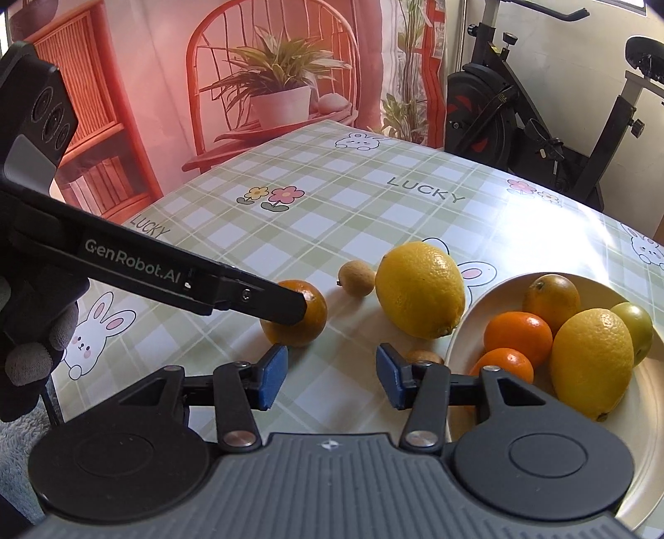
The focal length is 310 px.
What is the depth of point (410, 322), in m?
0.173
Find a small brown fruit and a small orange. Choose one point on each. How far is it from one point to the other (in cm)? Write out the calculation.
Small brown fruit: pixel (356, 274), depth ~ 21.4 cm
Small orange: pixel (524, 332), depth ~ 14.5 cm
Difference in the image plane ~ 9.5 cm
Depth difference = 21.4 - 14.5 = 6.9 cm
Distance = sqrt(difference in the image plane**2 + depth difference**2) = sqrt(9.5**2 + 6.9**2) = 11.7 cm
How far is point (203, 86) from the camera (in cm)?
49.7
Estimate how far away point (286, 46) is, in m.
0.524
